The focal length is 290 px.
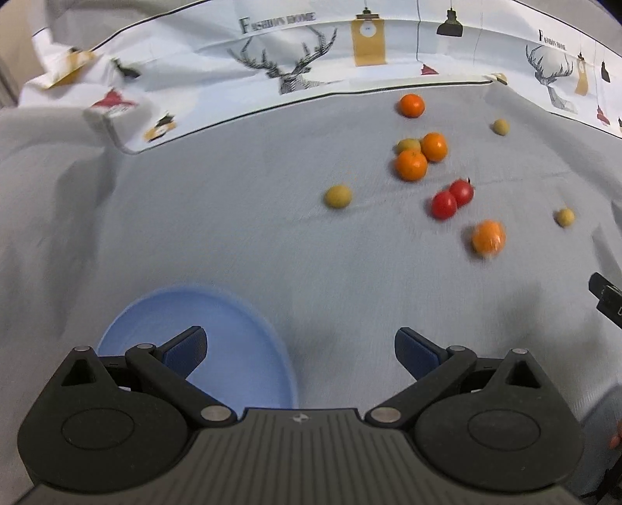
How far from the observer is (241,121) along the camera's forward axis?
1.286ft

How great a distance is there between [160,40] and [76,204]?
1.038 ft

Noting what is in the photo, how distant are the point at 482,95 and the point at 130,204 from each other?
58.4cm

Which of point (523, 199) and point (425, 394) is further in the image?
point (523, 199)

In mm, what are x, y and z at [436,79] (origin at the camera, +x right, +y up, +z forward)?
(223, 305, 380)

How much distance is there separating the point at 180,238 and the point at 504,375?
1.033 feet

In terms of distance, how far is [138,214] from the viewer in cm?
32.5

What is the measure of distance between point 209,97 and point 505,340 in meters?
0.56

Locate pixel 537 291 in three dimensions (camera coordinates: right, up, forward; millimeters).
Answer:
(257, -34, 241)

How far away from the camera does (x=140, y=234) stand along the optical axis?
0.31m

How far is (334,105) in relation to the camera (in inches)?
15.18

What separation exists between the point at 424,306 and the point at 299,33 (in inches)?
18.37

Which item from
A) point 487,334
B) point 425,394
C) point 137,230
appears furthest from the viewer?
point 137,230

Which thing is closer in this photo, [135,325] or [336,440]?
[336,440]

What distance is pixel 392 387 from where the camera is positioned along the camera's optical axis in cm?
22.0

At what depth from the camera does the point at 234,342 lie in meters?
0.23

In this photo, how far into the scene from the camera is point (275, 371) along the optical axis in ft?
0.71

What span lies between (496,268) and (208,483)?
31.5 cm

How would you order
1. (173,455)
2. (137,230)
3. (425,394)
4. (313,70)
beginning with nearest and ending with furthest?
(173,455) < (425,394) < (137,230) < (313,70)

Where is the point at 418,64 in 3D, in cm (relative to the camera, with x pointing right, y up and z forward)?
(21.6, 37.1, 42.4)

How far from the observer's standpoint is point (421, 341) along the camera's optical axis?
0.12 m

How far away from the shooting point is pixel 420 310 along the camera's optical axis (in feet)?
0.82

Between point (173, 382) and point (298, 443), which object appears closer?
point (298, 443)
